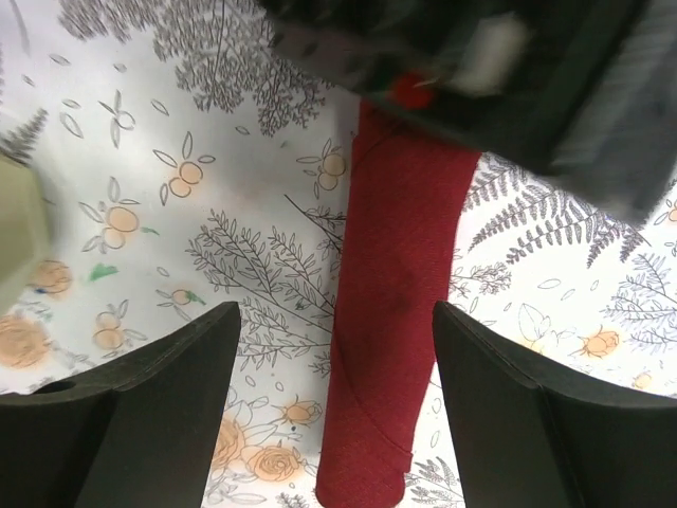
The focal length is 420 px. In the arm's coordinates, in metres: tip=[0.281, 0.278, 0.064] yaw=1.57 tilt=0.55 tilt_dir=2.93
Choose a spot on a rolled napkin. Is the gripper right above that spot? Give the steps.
Rolled napkin: at (402, 275)
Spot straight below the gripper: (323, 264)
Error right in the image ≈ 0.030 m
Error up in the image ≈ 0.005 m, ignoring height (the point only appears below the landing spot because of the viewpoint)
Image right, in the arm's axes = (cos(yaw), sin(yaw)) = (cos(1.57), sin(1.57)) = (0.001, 1.000)
Image up, in the arm's axes = (-sin(yaw), cos(yaw)) = (-1.000, 0.001)
Move = error right * image right + error up * image up = 0.030 * (0.001, 1.000) + 0.005 * (-1.000, 0.001) = (-0.005, 0.030) m
New position = tip + move = (0.281, 0.278) + (-0.005, 0.030) = (0.276, 0.308) m
Distance to move = sqrt((-0.005)^2 + 0.030^2) = 0.030 m
Lined up (within 0.02 m)? 0.030 >= 0.02, so no
